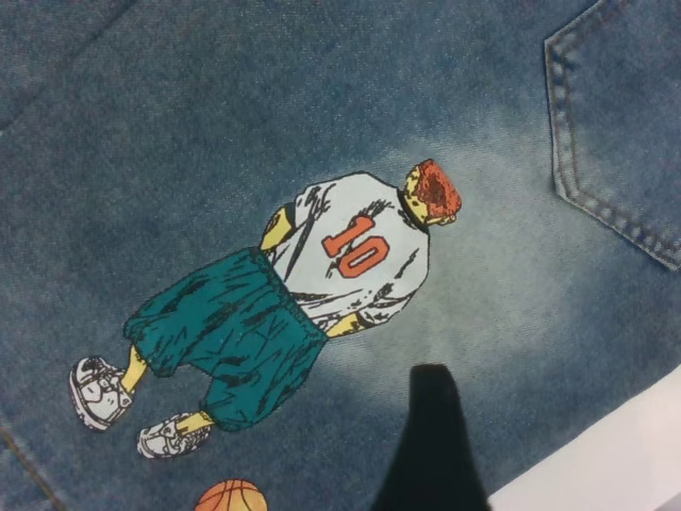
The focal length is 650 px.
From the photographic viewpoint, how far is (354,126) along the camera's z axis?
0.249 metres

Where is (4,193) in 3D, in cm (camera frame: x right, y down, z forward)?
(-12.7, -2.6, 24.3)

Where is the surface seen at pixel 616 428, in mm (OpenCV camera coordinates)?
(103, 64, 253)

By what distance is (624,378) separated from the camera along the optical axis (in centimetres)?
25.3

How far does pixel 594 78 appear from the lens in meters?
0.252

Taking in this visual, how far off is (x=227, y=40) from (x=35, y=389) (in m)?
0.146

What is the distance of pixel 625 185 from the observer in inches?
9.97

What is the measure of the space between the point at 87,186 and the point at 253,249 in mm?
65

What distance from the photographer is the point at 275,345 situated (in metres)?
0.245

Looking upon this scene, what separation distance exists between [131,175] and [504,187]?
142mm

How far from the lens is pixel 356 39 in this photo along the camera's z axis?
248 millimetres

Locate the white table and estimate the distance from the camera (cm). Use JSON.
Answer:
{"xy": [607, 459], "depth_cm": 25.2}

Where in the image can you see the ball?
[229,496]

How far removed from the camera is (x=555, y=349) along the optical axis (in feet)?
0.827

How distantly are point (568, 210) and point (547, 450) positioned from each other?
93 millimetres

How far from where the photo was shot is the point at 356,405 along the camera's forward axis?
9.84 inches
